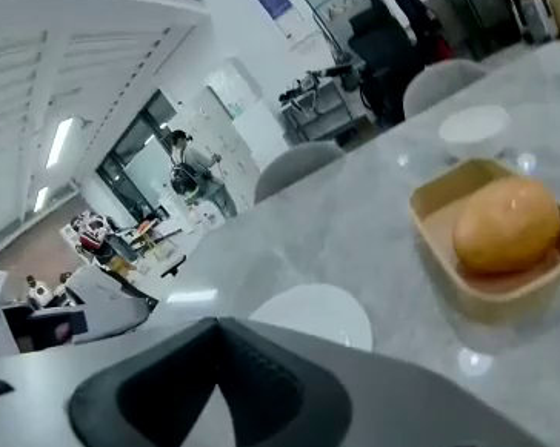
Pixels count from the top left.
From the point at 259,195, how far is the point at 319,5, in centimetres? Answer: 277.1 centimetres
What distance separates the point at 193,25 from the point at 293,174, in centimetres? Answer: 315.5 centimetres
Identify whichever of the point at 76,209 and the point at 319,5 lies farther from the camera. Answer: the point at 76,209
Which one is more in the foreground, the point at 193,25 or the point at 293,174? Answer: the point at 293,174
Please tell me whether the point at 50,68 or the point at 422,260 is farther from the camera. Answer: the point at 50,68
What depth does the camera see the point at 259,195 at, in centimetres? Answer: 65.8 centimetres
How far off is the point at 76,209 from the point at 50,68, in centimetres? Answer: 359.4 centimetres
